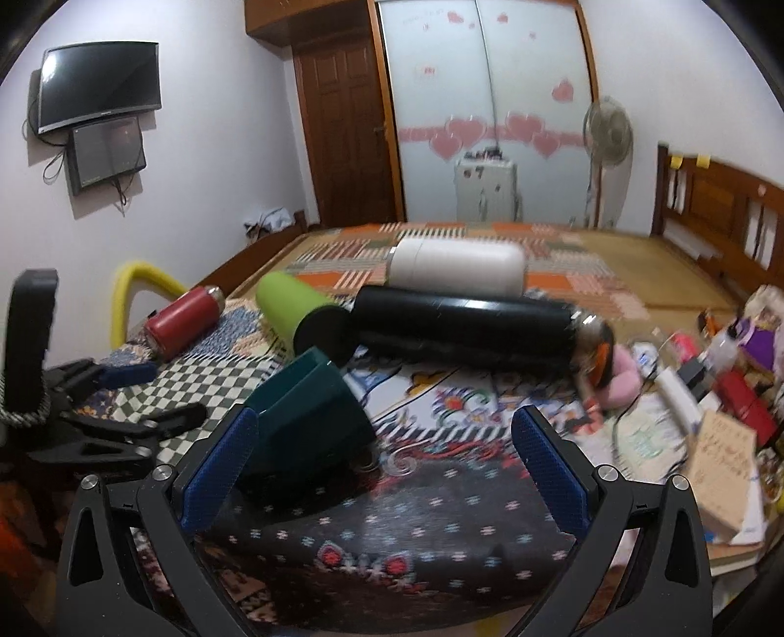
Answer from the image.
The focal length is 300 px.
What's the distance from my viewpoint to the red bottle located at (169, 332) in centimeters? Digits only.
30.6
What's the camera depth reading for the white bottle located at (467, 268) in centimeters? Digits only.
26.5
